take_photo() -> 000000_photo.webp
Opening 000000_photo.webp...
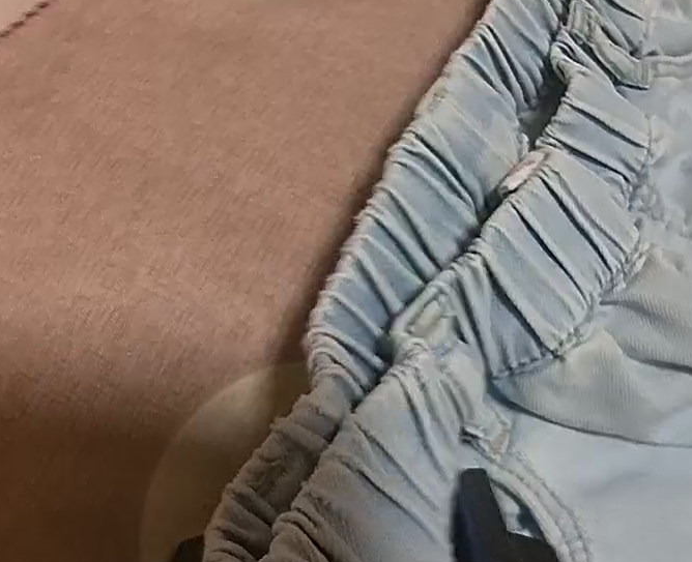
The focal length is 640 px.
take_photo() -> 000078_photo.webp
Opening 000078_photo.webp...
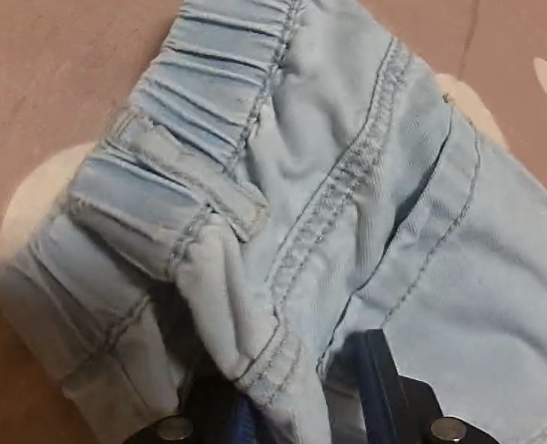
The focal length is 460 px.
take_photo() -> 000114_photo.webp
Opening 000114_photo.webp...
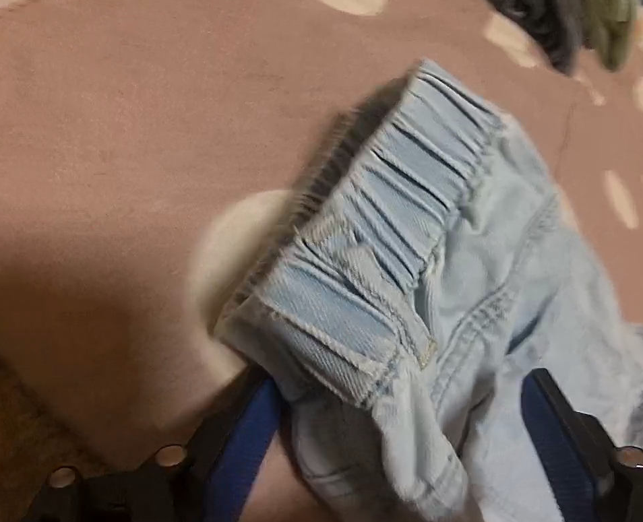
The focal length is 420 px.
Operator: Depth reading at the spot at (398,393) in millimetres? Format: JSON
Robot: {"answer_mm": 87}
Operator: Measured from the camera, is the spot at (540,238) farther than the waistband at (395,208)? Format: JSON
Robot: {"answer": true}
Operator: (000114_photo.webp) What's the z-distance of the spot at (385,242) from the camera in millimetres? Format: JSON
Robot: {"answer_mm": 103}
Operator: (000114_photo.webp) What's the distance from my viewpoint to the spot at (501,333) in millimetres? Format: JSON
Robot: {"answer_mm": 119}
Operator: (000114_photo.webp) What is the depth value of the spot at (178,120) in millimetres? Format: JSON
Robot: {"answer_mm": 120}
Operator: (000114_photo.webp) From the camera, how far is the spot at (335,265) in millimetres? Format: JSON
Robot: {"answer_mm": 96}
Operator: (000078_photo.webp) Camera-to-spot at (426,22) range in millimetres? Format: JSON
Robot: {"answer_mm": 251}
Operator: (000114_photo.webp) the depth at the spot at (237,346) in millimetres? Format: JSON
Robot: {"answer_mm": 107}
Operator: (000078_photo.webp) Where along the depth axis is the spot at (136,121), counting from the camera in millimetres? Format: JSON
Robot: {"answer_mm": 101}
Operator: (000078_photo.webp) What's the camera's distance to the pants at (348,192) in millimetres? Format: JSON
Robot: {"answer_mm": 120}
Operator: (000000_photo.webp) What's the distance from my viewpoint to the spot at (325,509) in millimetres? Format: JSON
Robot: {"answer_mm": 87}
